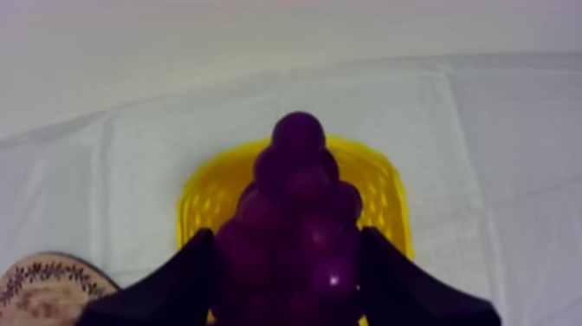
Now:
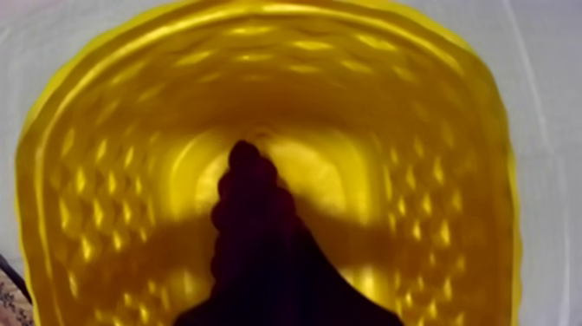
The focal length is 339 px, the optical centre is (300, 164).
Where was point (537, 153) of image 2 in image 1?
[469, 209]
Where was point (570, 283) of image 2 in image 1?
[503, 300]
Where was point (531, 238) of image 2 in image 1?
[465, 266]
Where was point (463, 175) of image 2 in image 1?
[391, 221]
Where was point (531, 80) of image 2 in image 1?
[467, 160]
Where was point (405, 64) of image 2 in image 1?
[363, 167]
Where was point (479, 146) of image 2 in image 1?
[396, 207]
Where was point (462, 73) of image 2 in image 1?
[387, 172]
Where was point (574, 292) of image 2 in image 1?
[509, 307]
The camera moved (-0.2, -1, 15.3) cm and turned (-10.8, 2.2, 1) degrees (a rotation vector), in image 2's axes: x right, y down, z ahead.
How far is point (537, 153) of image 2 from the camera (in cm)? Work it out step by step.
Match in image 1: (469, 209)
Lens distortion: too large to triangulate
Depth by eye ≈ 22.0 cm
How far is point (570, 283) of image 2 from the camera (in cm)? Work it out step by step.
Match in image 1: (503, 300)
Lens distortion: too large to triangulate
Depth by eye ≈ 21.3 cm
